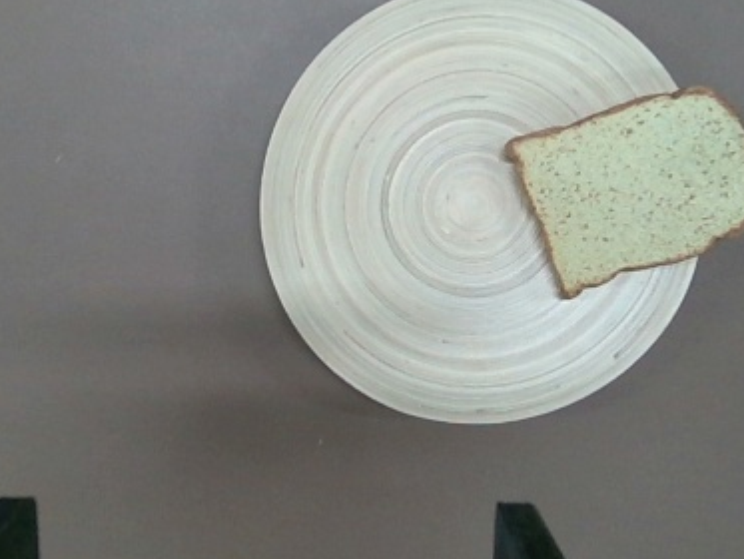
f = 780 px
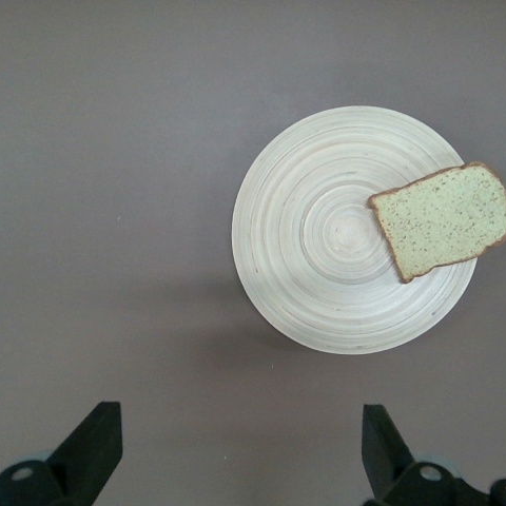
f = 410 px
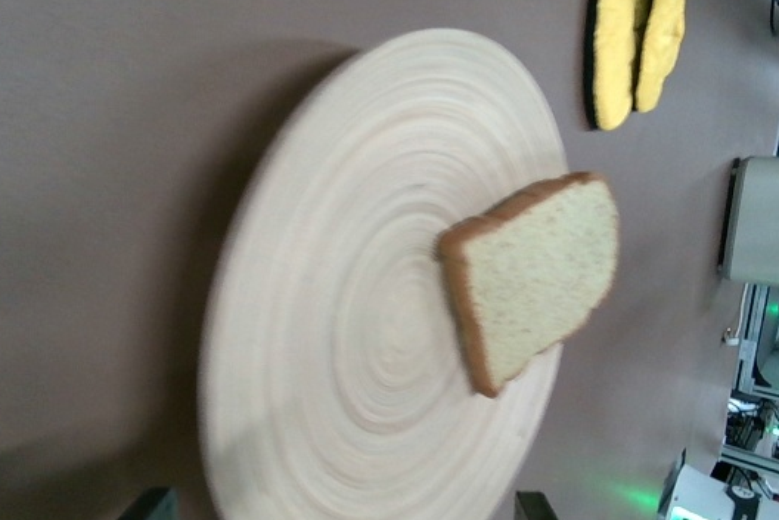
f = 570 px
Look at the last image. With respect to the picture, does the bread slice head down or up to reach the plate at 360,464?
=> Down
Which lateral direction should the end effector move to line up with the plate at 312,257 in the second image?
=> Right
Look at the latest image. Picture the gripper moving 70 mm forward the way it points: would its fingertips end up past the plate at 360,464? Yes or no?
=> No
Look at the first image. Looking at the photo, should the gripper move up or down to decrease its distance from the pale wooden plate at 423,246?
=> Up
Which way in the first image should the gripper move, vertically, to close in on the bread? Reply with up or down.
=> Up
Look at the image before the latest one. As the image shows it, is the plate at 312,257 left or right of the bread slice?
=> Left
